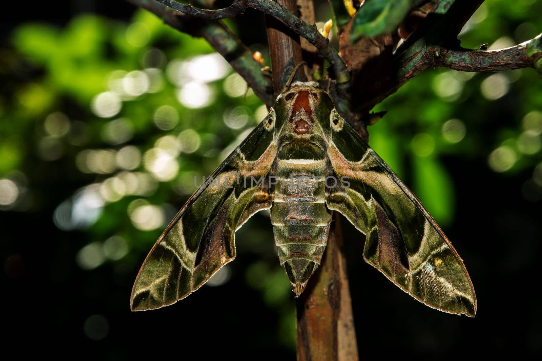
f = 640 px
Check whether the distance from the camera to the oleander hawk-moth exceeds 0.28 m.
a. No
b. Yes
a
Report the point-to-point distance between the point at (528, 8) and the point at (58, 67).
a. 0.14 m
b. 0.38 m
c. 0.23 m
a
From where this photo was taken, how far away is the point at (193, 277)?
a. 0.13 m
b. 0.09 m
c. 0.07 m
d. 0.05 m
a
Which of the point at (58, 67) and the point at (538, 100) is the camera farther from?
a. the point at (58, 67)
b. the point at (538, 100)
a
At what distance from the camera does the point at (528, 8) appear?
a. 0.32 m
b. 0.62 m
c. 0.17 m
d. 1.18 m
c
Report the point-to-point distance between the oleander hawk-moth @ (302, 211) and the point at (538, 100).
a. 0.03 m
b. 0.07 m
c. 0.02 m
b
